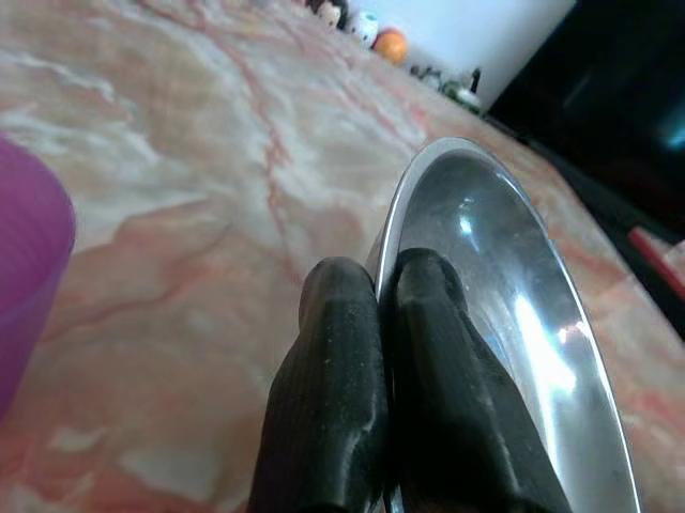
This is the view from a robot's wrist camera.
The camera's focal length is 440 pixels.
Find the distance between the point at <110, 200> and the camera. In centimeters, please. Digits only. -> 22.7
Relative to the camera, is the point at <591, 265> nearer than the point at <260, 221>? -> no
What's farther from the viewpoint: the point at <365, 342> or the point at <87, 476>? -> point at <87, 476>
